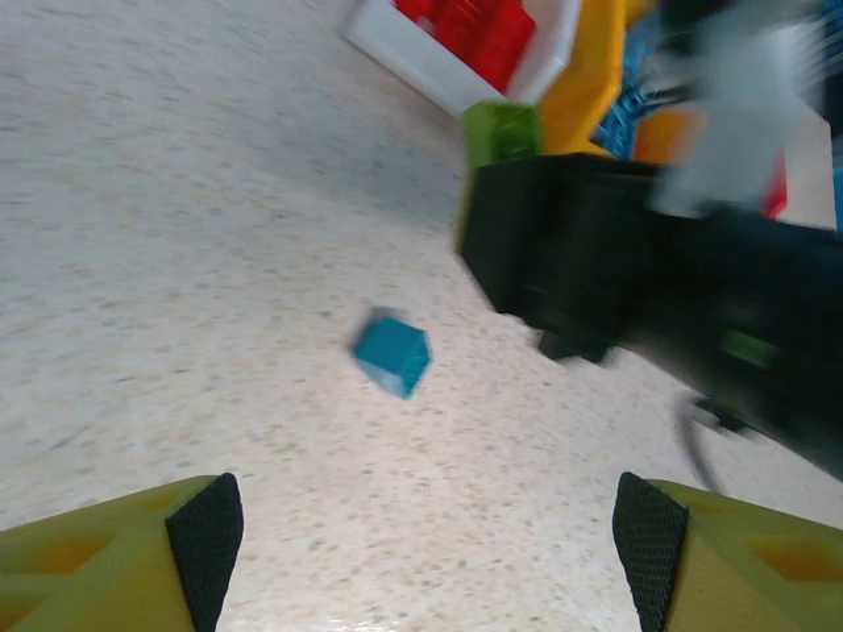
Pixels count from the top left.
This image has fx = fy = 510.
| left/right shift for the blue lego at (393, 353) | 0.8 in to the left |
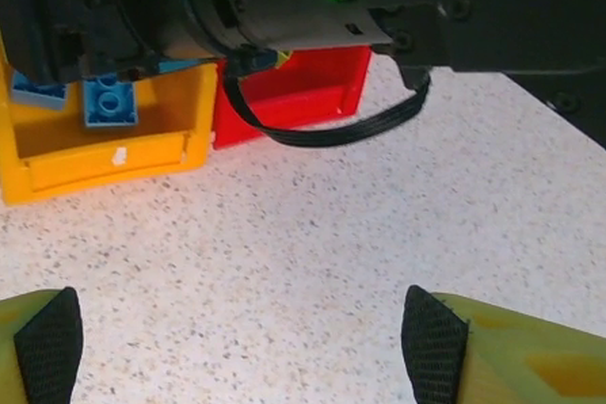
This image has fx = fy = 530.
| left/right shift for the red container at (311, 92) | 1.8 in to the right |
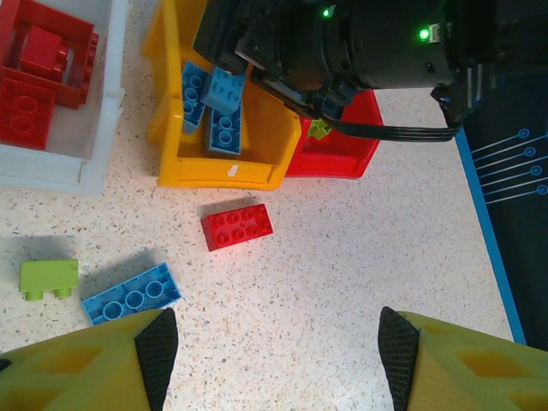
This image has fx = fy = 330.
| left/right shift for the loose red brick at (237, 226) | 1.5 in to the left |
